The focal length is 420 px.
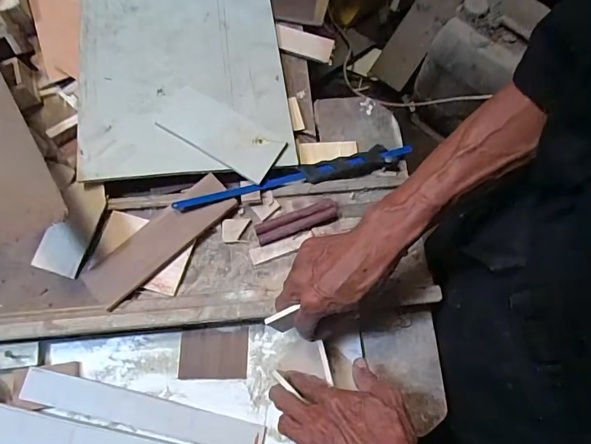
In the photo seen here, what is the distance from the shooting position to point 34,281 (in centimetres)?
48.0

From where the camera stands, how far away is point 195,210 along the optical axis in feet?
1.594

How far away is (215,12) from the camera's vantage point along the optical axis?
1.871 ft

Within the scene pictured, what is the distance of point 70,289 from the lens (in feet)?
1.572

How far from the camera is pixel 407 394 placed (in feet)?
1.525

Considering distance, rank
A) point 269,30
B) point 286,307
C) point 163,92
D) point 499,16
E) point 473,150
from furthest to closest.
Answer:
1. point 499,16
2. point 269,30
3. point 163,92
4. point 286,307
5. point 473,150

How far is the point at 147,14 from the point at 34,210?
0.306m

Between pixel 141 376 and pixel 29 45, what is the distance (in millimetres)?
465

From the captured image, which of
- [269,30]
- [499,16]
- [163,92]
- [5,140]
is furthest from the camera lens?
[499,16]

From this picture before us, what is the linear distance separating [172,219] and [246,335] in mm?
158

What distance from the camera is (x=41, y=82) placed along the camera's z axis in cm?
55.6

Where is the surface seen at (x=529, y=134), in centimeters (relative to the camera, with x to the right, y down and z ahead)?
(19.1, -7.1, 34.2)

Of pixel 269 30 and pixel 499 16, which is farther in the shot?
pixel 499 16

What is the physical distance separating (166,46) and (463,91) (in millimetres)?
796

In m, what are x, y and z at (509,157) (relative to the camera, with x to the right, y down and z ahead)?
(0.178, -0.054, 0.349)

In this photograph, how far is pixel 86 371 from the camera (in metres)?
0.461

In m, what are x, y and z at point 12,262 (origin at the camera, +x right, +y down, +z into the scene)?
(-0.328, 0.046, 0.483)

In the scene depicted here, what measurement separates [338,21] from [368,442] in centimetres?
136.4

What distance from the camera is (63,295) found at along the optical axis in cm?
47.7

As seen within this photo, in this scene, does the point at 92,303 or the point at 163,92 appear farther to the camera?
the point at 163,92

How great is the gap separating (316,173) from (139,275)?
237 millimetres

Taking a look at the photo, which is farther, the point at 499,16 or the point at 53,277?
the point at 499,16

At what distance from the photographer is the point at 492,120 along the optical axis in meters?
0.350
